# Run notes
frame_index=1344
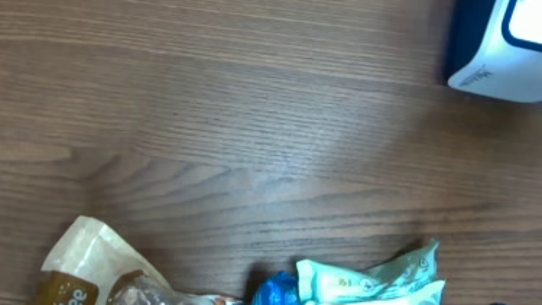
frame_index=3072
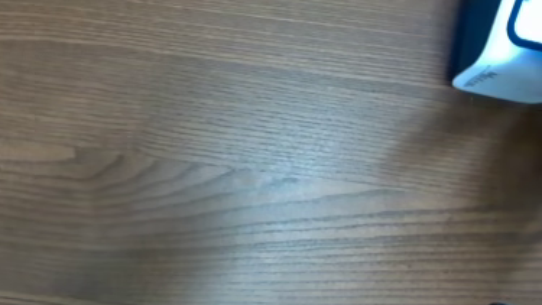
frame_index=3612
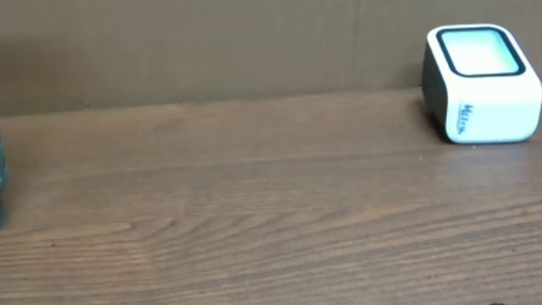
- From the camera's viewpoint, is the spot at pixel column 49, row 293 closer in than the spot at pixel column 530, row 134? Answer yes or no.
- yes
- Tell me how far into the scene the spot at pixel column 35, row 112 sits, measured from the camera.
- approx. 62.0 cm
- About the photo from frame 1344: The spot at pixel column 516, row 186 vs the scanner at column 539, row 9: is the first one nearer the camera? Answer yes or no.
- no
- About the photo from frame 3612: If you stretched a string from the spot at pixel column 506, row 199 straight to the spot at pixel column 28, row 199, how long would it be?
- approx. 43.3 cm
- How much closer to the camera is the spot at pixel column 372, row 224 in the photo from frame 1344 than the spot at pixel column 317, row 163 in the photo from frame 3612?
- 6.3 cm
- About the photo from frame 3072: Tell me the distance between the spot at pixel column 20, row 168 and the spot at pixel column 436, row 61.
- approx. 37.0 cm
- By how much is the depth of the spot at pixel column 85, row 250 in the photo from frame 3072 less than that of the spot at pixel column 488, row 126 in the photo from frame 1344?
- 6.2 cm
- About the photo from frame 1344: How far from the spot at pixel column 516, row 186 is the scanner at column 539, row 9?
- approx. 15.4 cm
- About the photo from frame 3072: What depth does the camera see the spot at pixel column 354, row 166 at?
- approx. 41.4 cm
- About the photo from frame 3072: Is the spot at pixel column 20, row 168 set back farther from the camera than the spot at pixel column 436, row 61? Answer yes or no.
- no
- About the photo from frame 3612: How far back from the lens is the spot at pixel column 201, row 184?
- approx. 44.6 cm
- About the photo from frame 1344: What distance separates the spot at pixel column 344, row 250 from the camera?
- approx. 40.8 cm
